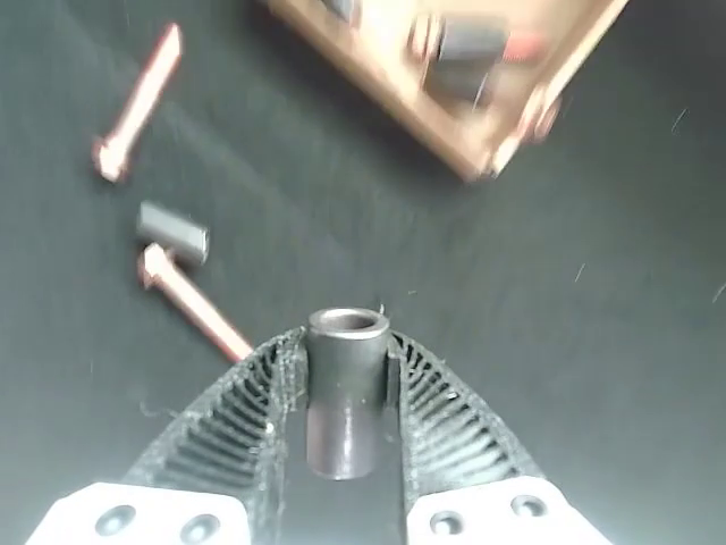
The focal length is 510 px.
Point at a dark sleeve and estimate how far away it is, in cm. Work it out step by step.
Position in the image: (346, 416)
Edge pixels: (347, 308), (347, 479)
Span in pixels = 479 − 308 = 171 px
Physical span ≈ 4.0 cm
Depth = focal length × physical span / span in pixels = 510 × 4.0 / 171 = 11.9 cm
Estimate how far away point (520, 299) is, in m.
0.286
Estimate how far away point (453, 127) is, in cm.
24.3
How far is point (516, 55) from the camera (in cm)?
28.3
